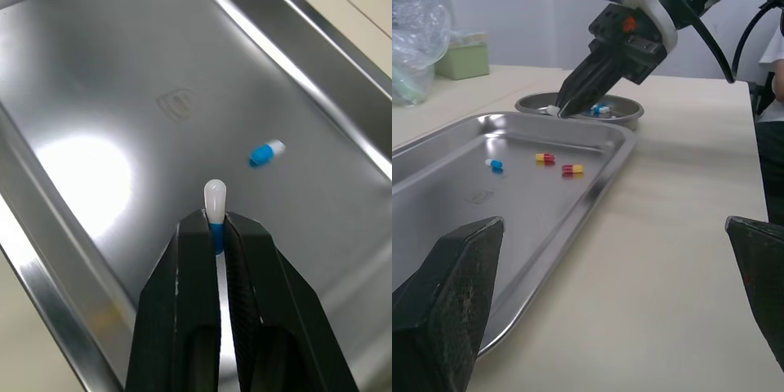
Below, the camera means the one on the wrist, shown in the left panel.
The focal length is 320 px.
* **sensor-to-spot at pixel <357, 219> distance (mm):** 183
* **point-to-point distance the spot at pixel <349, 149>–the blue-white capsule at <212, 197> (mm):** 136
* **the blue-white capsule at <212, 197> camera distance (mm):** 102
* **point-to-point distance the spot at pixel <295, 195>–the spot at pixel <14, 71> (mm):** 179
